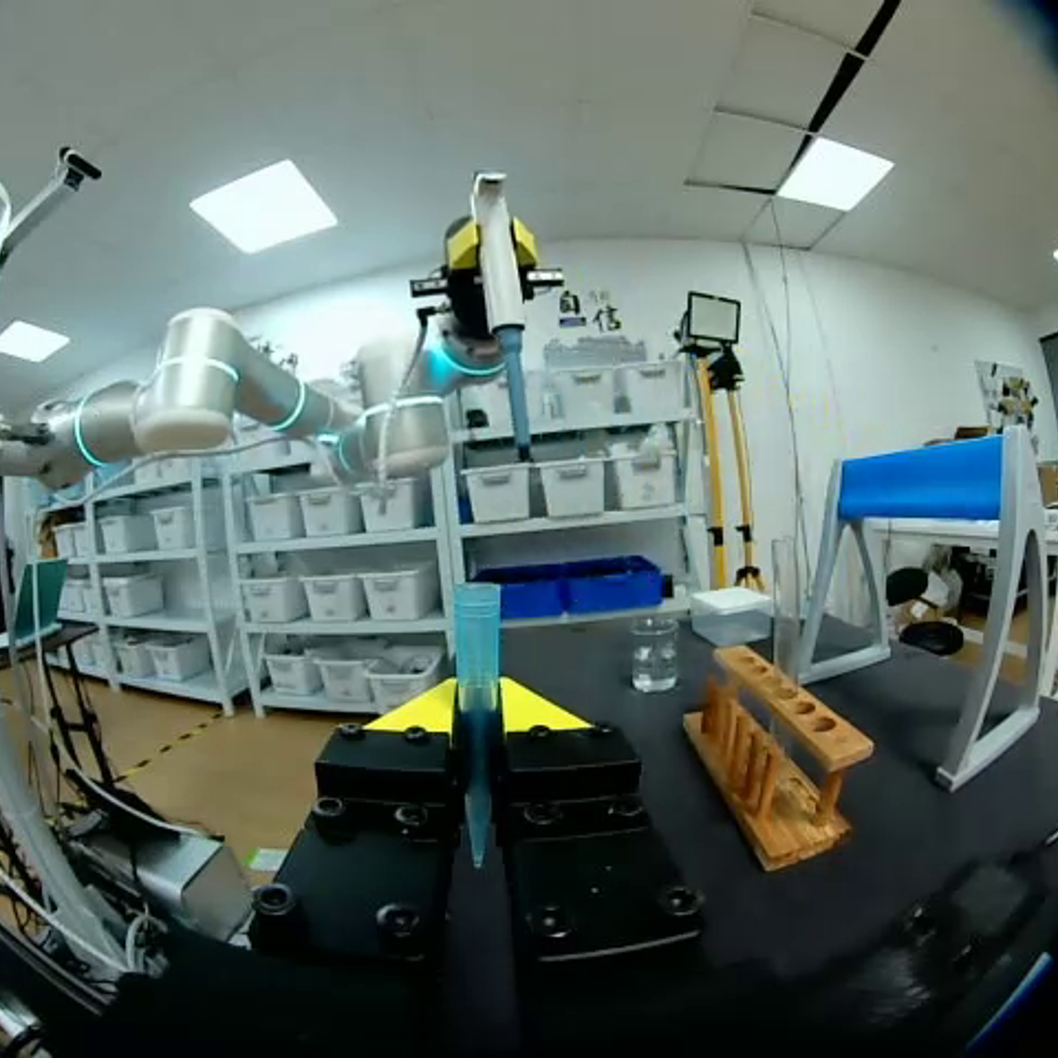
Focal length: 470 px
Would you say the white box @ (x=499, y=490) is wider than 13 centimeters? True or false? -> True.
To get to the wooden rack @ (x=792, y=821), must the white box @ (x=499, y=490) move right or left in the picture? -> right
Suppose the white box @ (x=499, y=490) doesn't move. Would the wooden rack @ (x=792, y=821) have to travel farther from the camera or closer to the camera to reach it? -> farther
